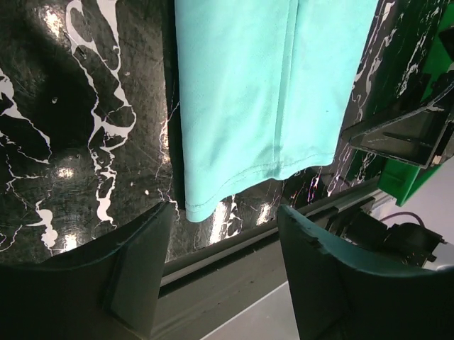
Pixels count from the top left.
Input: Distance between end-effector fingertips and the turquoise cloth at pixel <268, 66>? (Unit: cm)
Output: 12.0 cm.
